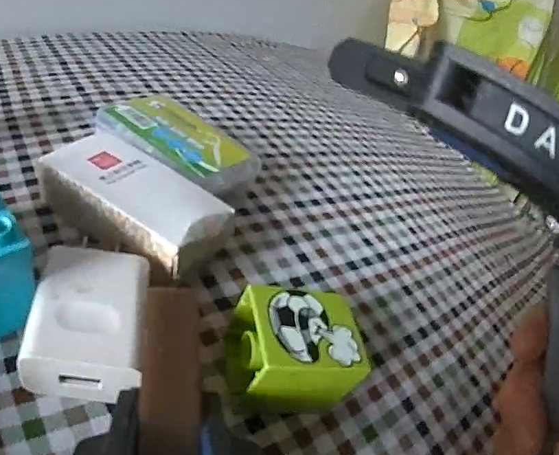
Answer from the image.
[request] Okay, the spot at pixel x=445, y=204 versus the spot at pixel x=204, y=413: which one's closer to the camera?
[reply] the spot at pixel x=204, y=413
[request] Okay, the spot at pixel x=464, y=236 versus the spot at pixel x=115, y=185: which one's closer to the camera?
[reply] the spot at pixel x=115, y=185
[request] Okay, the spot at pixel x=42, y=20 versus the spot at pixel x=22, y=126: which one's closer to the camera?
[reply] the spot at pixel x=22, y=126
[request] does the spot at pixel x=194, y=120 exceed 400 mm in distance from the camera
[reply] nope
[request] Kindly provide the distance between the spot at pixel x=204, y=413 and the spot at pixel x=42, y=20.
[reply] 403 mm
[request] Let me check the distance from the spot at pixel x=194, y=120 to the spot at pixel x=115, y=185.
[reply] 77 mm
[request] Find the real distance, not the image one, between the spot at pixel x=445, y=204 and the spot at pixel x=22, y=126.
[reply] 316 mm
